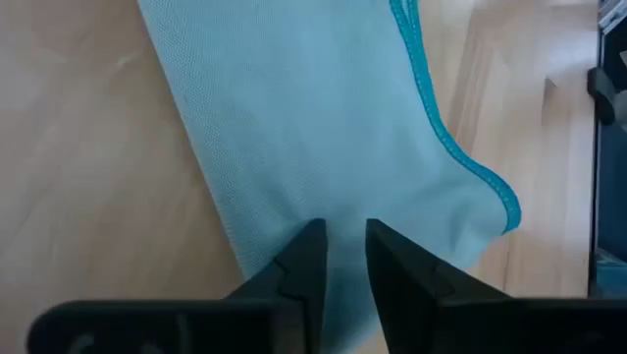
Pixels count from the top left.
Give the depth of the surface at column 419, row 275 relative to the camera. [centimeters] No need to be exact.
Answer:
Somewhere near 7 cm.
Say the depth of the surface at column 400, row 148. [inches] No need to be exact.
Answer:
I'd say 5 in.
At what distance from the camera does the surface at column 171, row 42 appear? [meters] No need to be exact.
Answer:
About 0.09 m from the camera.
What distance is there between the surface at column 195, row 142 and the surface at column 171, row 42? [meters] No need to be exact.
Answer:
The distance is about 0.03 m.
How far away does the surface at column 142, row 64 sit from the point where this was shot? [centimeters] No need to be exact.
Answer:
The surface at column 142, row 64 sits about 8 cm away.
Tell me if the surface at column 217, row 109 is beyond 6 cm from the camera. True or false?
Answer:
true
